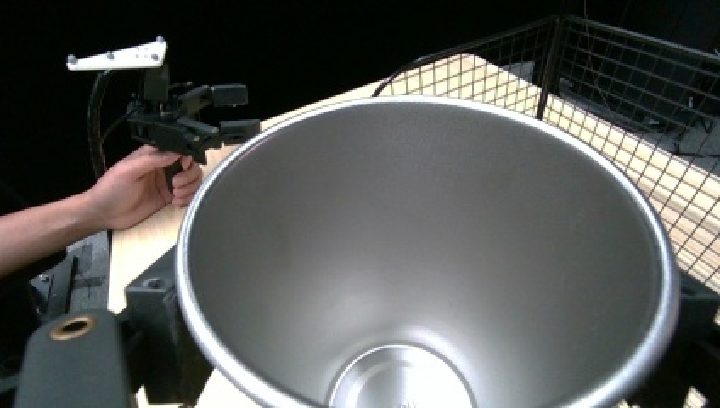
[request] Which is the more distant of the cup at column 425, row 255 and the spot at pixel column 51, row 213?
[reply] spot at pixel column 51, row 213
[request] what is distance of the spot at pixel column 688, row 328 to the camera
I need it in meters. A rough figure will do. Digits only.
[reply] 0.06
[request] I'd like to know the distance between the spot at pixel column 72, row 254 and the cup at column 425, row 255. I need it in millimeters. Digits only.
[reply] 1653
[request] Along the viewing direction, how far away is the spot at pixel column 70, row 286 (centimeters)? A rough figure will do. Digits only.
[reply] 125
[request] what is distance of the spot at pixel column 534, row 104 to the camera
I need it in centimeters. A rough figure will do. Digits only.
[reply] 51
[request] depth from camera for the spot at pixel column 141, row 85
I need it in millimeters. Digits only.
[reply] 356
